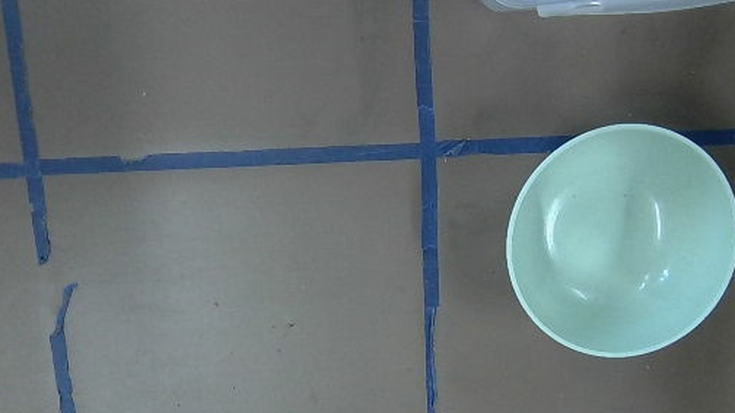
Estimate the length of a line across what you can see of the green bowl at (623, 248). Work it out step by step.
True span ≈ 13.7 cm
Edge pixels: (538, 325), (708, 155)
Apparent span = √((708 - 538)² + (325 - 155)²) = 240 px
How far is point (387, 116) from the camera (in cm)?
42.5
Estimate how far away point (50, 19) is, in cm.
40.6
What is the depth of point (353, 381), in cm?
46.1
